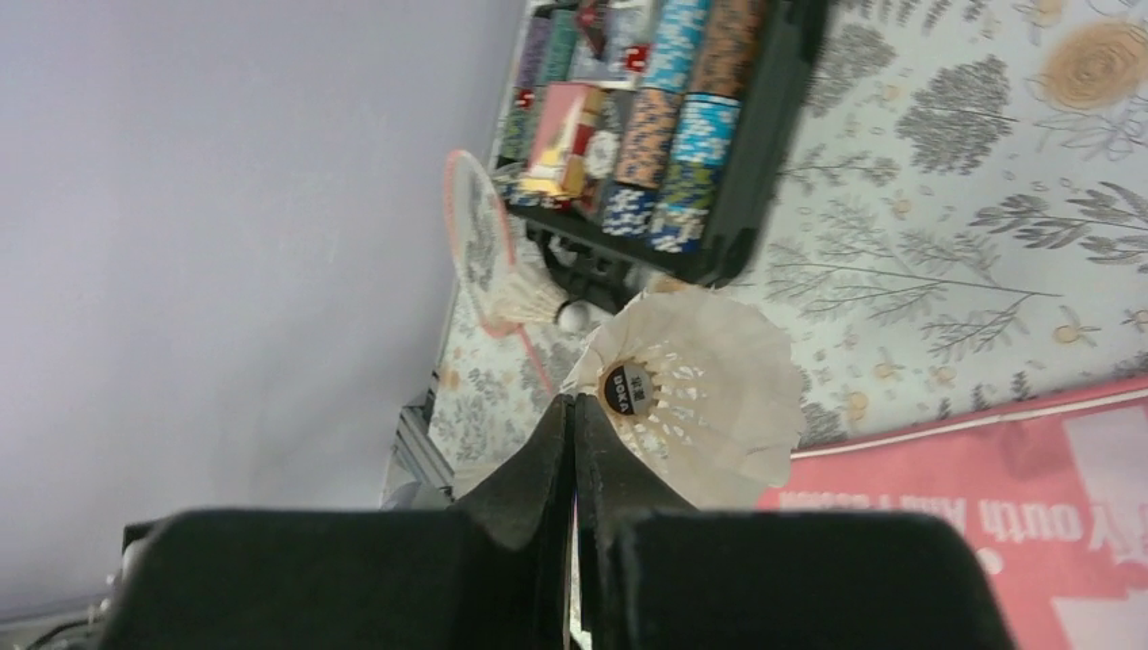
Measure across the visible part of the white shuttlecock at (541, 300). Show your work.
Physical span ≈ 4.9 cm
Edge pixels: (538, 323), (546, 273)
Span in the image = √((546 − 538)² + (323 − 273)²) = 51 px
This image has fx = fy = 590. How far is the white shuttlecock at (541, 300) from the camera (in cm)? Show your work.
Distance = focal length × physical span / span in the image = 590 × 4.9 / 51 = 56.7 cm
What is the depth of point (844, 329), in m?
0.363
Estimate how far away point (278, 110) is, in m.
0.696
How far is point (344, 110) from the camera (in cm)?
73.5
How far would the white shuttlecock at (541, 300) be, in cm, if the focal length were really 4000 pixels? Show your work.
Distance = focal length × physical span / span in the image = 4000 × 4.9 / 51 = 384.3 cm
